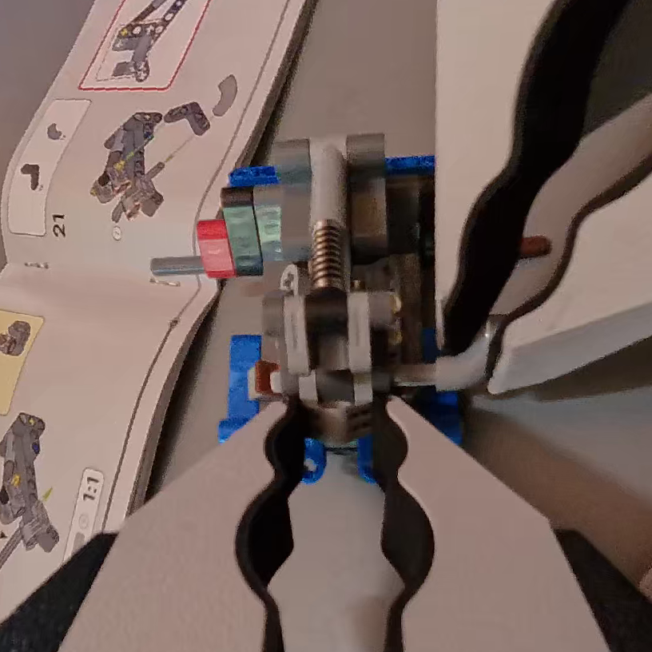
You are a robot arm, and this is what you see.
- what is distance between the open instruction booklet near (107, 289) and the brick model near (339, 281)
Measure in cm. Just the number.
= 12.7
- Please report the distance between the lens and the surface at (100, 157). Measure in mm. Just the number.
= 247
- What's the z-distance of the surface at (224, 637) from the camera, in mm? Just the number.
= 72
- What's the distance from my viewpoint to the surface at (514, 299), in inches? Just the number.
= 6.7
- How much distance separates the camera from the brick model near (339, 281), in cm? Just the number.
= 13.1
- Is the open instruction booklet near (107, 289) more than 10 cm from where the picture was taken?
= yes
